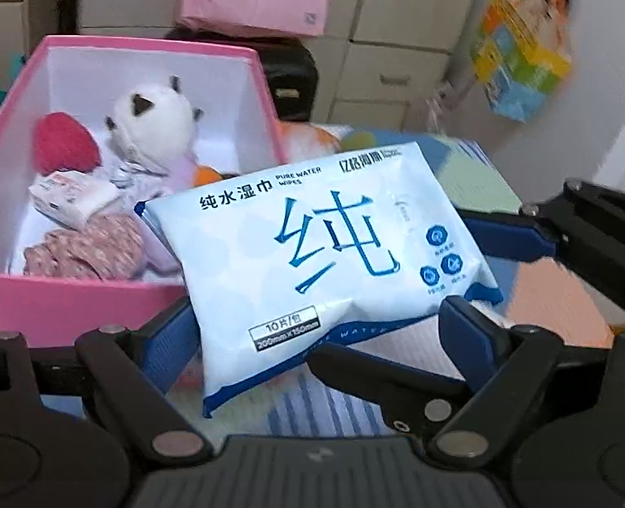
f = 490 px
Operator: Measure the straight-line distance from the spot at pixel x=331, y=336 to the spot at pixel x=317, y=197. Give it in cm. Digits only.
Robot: 5.0
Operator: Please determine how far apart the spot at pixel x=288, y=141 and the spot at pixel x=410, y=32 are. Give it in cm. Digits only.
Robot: 97.4
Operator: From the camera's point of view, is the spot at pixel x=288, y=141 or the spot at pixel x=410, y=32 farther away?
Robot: spot at pixel x=410, y=32
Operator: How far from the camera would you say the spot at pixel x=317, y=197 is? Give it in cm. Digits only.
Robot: 17.0
